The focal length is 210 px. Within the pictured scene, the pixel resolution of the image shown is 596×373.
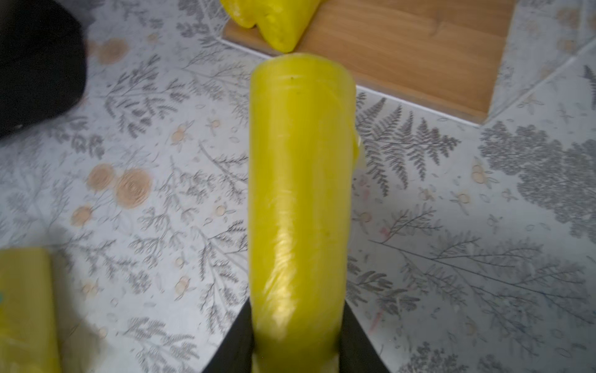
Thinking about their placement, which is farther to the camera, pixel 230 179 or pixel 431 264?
pixel 230 179

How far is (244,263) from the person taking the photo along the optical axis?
18.4cm

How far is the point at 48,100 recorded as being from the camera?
0.761 ft

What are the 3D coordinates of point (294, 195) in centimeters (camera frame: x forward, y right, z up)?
(7.0, 0.0, -0.3)

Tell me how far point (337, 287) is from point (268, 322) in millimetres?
26

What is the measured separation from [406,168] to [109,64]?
36.1 centimetres

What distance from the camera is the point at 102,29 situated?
27.4cm

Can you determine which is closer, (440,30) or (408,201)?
(408,201)

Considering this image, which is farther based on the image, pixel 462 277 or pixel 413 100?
pixel 413 100

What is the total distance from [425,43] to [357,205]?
0.17 m

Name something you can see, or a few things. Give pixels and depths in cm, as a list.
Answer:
- yellow roll (300,193): 7.0 cm
- bottom board (402,42): 21.6 cm

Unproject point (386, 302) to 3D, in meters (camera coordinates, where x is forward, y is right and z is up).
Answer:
(0.168, 0.074, -0.087)

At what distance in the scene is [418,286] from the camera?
6.66 inches

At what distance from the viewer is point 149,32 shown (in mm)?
266

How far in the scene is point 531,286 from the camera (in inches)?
6.42

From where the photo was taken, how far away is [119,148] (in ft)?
0.74

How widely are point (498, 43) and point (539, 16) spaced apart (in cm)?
7.9

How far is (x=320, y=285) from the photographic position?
6.9 centimetres
